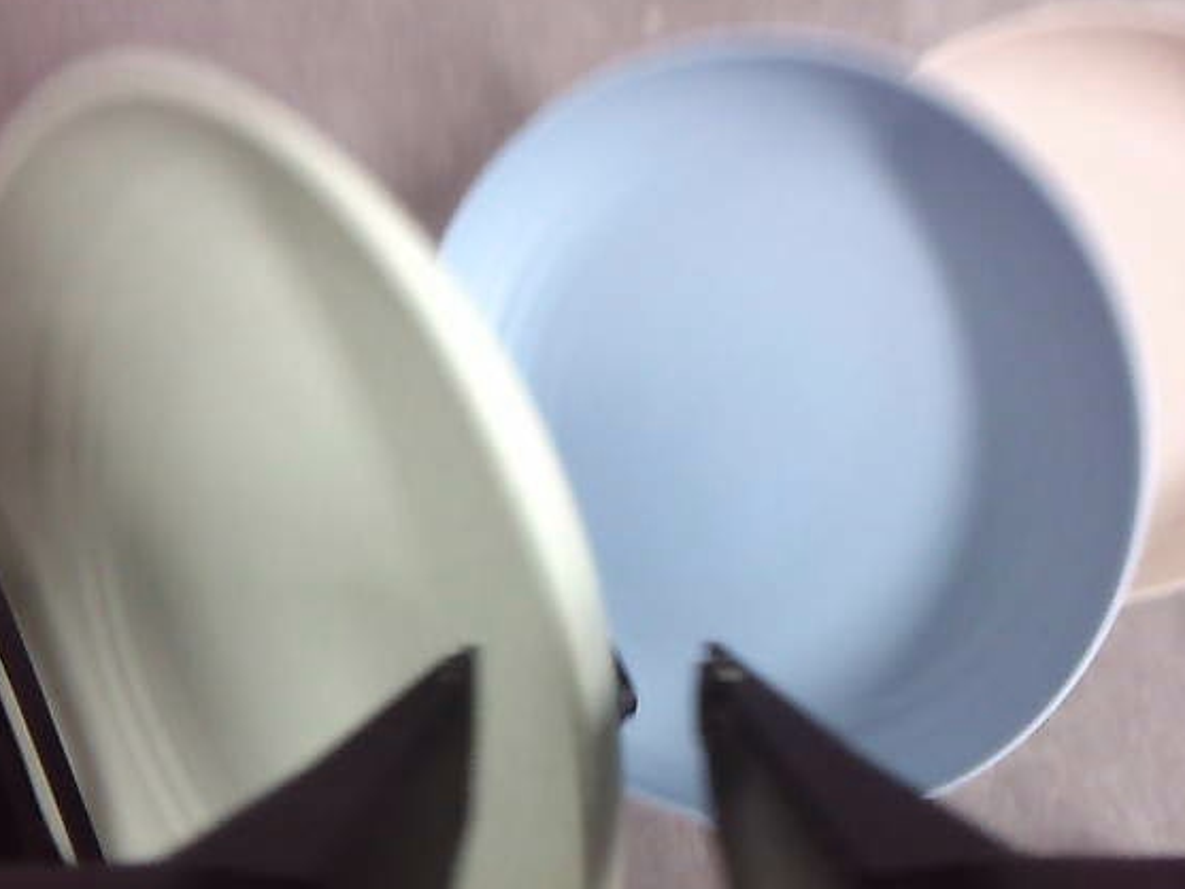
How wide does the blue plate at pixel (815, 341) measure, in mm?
150 mm

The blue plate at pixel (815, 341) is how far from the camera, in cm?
25.1 cm

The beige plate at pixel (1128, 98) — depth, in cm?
32.3 cm

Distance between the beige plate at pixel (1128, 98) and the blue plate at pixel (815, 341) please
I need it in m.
0.167 m

